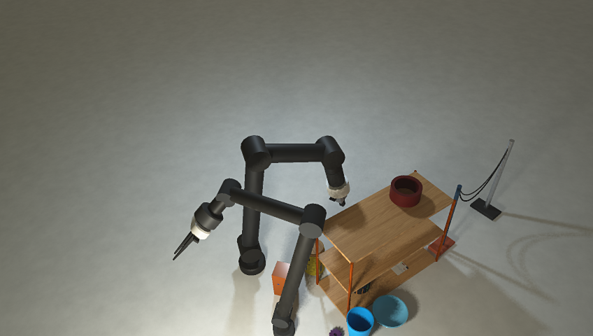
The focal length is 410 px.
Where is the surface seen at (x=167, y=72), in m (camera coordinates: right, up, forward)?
(-0.838, 0.620, 2.687)

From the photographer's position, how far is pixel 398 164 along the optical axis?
6.331 feet

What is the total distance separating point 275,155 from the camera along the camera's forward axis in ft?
3.970

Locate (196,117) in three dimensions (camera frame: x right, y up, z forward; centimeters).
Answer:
(-55.0, 27.6, 228.6)

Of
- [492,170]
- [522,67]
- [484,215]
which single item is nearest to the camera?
[484,215]

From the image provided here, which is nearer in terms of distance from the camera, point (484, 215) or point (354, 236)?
point (354, 236)

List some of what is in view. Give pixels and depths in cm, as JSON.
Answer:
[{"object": "bowl", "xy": [389, 311], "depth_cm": 138.5}, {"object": "cup", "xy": [359, 321], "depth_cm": 133.1}]

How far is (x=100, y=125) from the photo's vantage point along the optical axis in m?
2.270

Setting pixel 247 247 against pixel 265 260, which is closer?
pixel 247 247

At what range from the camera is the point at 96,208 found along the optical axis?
1.801m

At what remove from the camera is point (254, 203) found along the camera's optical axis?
1.048 metres

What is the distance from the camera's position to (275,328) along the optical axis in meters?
1.324

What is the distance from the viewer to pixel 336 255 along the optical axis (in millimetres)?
1367

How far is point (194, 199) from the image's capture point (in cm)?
182.0

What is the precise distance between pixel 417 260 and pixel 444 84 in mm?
1303

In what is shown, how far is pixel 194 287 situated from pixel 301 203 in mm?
556

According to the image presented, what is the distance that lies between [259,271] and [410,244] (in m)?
0.547

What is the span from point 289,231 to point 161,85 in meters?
1.431
